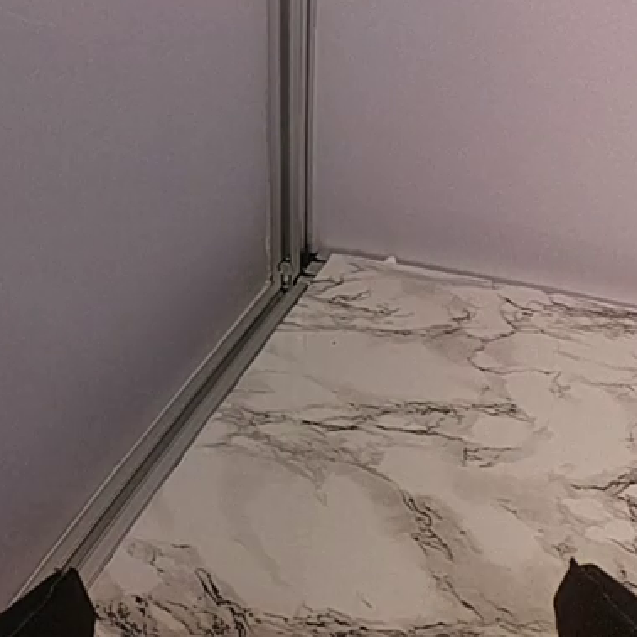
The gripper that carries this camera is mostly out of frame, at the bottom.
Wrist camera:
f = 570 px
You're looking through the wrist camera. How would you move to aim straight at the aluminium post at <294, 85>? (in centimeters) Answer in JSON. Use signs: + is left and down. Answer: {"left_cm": 2.3, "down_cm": -7.4}
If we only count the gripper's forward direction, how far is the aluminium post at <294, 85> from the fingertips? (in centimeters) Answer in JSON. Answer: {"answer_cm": 43.1}
